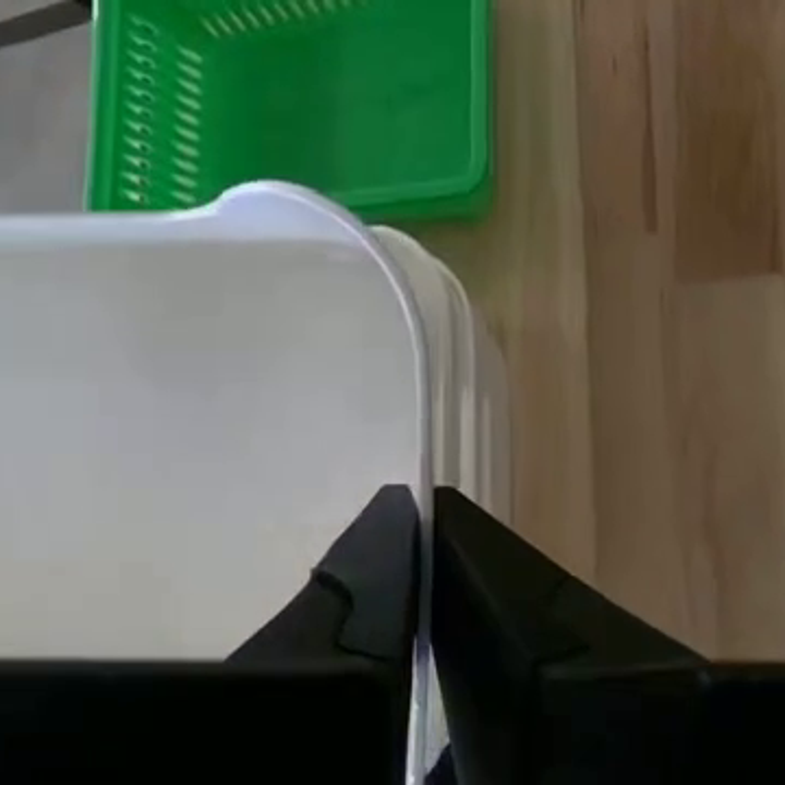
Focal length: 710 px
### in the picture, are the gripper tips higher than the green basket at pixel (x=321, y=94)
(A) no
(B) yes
(A)

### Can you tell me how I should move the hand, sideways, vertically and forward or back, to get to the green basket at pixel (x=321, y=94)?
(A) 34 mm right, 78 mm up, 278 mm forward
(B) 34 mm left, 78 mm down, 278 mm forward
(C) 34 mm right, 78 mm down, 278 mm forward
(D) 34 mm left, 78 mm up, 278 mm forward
(D)

